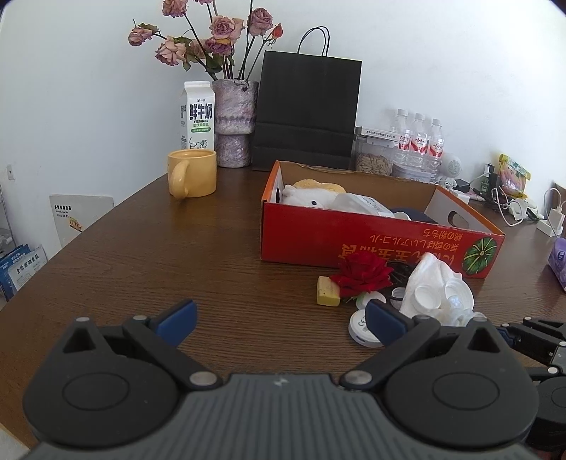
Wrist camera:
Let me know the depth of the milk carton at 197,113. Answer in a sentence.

Its depth is about 56.7 cm.

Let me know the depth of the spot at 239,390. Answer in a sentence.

Its depth is about 5.4 cm.

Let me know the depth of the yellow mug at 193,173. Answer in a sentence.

Its depth is about 44.3 cm.

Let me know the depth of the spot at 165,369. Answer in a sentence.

Its depth is about 6.3 cm.

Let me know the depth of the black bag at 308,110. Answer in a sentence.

Its depth is about 61.2 cm.

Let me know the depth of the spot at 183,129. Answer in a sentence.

Its depth is about 59.5 cm.

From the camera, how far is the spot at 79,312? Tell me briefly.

18.9 cm from the camera.

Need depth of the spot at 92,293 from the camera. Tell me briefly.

Close to 21.5 cm.

